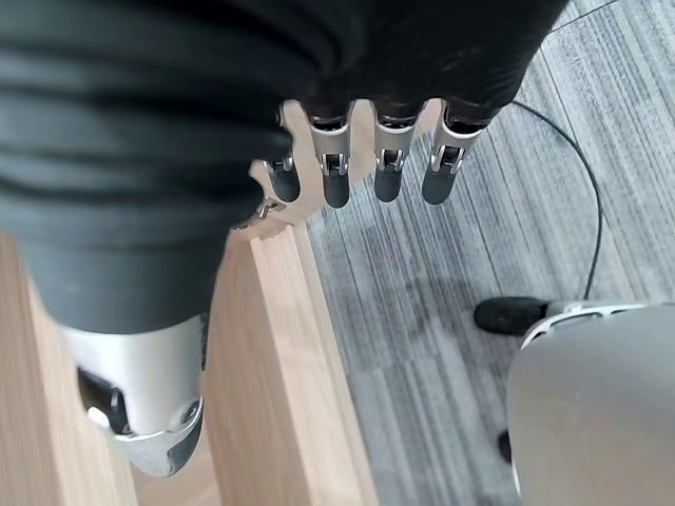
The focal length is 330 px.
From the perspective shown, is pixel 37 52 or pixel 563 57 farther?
pixel 563 57

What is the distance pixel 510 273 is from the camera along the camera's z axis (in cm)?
57.8

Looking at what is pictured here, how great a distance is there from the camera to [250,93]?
54 millimetres

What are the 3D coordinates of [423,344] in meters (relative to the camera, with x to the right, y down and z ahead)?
(0.195, 0.144, 0.636)

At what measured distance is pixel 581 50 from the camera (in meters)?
0.540

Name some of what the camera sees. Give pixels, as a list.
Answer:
- grey carpet [443,285]

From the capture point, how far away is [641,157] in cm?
50.8

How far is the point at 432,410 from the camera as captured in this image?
0.628 m

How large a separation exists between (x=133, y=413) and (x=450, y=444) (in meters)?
0.674

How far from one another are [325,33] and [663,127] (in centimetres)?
70.7

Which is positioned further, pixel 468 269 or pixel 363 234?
pixel 363 234

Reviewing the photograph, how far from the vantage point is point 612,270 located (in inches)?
20.52

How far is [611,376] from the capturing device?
16.6cm

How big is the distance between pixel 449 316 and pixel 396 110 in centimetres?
57.4

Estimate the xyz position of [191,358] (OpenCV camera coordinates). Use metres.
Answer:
(-0.031, 0.021, 0.079)

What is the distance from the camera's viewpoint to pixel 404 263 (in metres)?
0.654

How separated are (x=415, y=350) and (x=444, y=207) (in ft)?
0.919

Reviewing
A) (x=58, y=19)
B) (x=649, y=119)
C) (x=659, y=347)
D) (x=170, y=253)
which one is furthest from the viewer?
(x=649, y=119)
